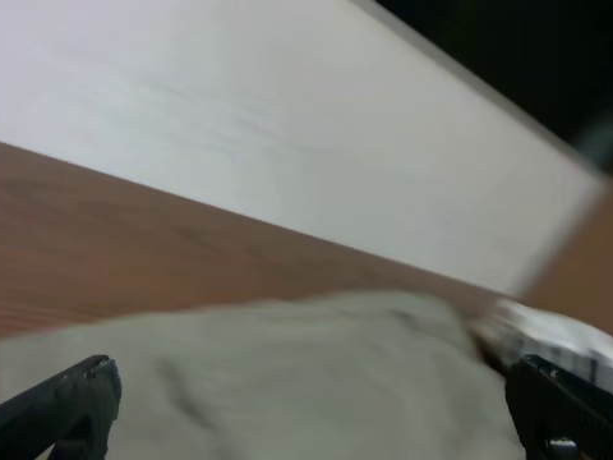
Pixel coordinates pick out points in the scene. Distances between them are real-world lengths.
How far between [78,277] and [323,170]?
412 millimetres

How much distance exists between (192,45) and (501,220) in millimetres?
721

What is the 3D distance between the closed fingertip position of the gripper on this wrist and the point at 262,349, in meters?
0.27

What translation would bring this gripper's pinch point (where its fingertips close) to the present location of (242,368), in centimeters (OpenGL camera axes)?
(-5.3, -7.8, -24.0)

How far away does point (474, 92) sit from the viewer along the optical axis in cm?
71.4

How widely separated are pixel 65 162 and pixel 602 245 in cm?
107.7

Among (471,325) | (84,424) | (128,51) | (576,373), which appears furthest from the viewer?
(471,325)

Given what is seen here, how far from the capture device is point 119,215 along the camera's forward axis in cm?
50.1

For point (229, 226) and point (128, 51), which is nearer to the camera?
point (128, 51)

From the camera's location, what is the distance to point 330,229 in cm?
75.4

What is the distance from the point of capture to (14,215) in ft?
1.34

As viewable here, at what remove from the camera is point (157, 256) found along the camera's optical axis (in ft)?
1.54

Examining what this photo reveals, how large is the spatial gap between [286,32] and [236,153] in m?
0.18

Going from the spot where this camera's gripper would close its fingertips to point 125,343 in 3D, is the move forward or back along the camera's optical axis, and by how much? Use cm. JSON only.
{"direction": "forward", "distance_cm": 21.9}

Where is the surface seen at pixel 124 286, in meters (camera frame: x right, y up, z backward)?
(-0.174, -0.054, -0.399)

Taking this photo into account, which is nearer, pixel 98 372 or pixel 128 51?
pixel 98 372

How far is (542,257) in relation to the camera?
103.5cm

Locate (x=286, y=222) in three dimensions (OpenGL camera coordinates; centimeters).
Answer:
(-3.4, 1.2, -71.4)

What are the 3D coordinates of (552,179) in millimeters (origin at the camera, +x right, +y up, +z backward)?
(542, 111, -897)

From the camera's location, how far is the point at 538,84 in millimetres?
765

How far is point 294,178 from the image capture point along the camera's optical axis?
0.68m

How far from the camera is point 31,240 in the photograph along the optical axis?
0.39m

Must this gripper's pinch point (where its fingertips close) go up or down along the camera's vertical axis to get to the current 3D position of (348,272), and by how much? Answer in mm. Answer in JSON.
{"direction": "down", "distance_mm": 38}

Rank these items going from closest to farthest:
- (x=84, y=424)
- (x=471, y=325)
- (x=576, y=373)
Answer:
(x=84, y=424) → (x=576, y=373) → (x=471, y=325)

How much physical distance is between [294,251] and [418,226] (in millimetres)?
296

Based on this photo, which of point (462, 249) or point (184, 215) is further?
point (462, 249)

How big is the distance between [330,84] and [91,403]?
23.44 inches
